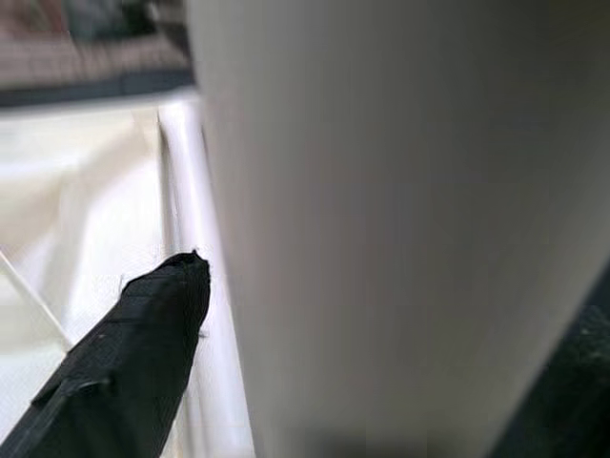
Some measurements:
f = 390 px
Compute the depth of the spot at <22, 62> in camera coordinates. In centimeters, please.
about 88.2 cm

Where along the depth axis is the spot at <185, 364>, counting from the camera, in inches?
about 3.2 in

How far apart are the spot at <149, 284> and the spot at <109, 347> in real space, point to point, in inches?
about 0.5 in

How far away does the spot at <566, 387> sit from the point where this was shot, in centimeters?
about 6.9 cm

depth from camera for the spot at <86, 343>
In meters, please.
about 0.067 m

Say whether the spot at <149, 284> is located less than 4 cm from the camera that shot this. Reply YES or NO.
NO

